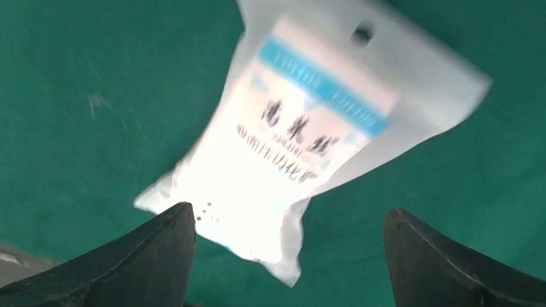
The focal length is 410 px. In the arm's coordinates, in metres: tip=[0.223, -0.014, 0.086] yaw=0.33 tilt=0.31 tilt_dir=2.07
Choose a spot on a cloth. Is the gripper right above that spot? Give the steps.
Cloth: at (70, 31)
Spot straight below the gripper: (293, 159)
Gap right in the picture: about -0.112 m
Gap up in the picture: about 0.045 m
Picture right, in the arm's axes = (cos(yaw), sin(yaw)) = (cos(0.33), sin(0.33)) = (0.946, 0.324)
Picture up, in the arm's axes = (-sin(yaw), cos(yaw)) = (-0.324, 0.946)
Move = gap right * picture right + gap up * picture up = -0.112 * (0.946, 0.324) + 0.045 * (-0.324, 0.946) = (-0.121, 0.006) m
Goal = tip + move = (0.223, -0.014) + (-0.121, 0.006) = (0.102, -0.008) m
Length of the move = sqrt((-0.121)^2 + 0.006^2) = 0.121 m
Lined up (within 0.02 m)? 0.121 >= 0.02, so no
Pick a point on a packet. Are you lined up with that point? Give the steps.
Packet: at (347, 88)
Spot straight below the gripper: (293, 159)
Gap right in the picture: about 0.022 m
Gap up in the picture: about 0.031 m
Picture right, in the arm's axes = (cos(yaw), sin(yaw)) = (cos(0.33), sin(0.33)) = (0.946, 0.324)
Picture up, in the arm's axes = (-sin(yaw), cos(yaw)) = (-0.324, 0.946)
Move = gap right * picture right + gap up * picture up = 0.022 * (0.946, 0.324) + 0.031 * (-0.324, 0.946) = (0.011, 0.036) m
Goal = tip + move = (0.223, -0.014) + (0.011, 0.036) = (0.234, 0.022) m
Length of the move = sqrt(0.011^2 + 0.036^2) = 0.038 m
Lined up (within 0.02 m)? 0.038 >= 0.02, so no
